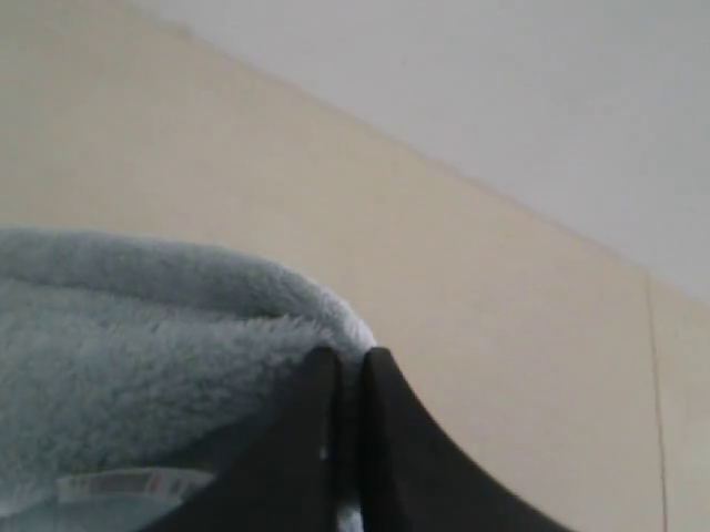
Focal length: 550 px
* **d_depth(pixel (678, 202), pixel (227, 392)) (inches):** 16
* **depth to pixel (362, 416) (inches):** 4
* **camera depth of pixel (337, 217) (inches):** 20
